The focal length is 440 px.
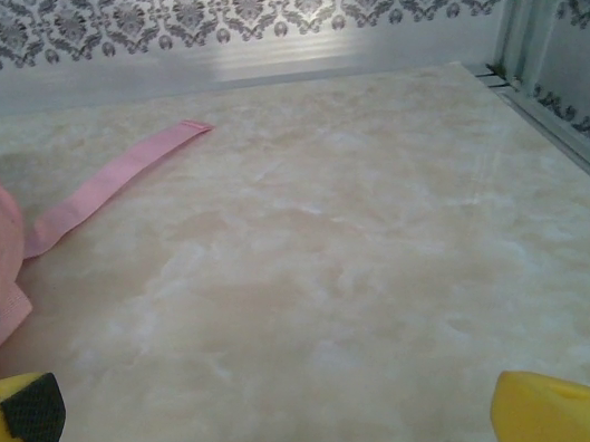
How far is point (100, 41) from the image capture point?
43.9cm

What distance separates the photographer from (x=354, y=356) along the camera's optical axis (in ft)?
0.64

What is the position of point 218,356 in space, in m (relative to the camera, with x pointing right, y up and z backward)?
(-0.035, -0.062, -0.198)

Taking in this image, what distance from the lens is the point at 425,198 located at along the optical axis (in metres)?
0.28

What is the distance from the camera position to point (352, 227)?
0.866ft

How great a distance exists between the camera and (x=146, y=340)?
0.679 feet

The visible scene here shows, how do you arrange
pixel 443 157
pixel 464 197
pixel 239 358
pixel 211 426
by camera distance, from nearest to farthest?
pixel 211 426 → pixel 239 358 → pixel 464 197 → pixel 443 157

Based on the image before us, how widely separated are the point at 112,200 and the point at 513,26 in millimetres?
435

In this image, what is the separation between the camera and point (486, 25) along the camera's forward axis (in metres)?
0.47

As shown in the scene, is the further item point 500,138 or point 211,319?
point 500,138

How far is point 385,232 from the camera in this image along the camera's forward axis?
259mm

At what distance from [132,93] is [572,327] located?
0.45m

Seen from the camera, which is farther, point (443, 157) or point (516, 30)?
point (516, 30)

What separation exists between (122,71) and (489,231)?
393 millimetres

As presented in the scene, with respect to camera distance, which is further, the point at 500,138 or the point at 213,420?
the point at 500,138

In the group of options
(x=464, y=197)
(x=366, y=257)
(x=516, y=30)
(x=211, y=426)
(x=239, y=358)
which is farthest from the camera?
(x=516, y=30)

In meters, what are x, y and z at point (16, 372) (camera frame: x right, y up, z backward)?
(-0.130, -0.070, -0.196)

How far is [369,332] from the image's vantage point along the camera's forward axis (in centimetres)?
20.5

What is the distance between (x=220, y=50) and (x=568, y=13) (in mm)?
337

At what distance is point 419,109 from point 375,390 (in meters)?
0.27

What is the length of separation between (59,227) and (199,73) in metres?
0.25

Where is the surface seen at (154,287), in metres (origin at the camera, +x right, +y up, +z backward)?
(-0.076, -0.036, -0.234)

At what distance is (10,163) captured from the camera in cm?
35.6
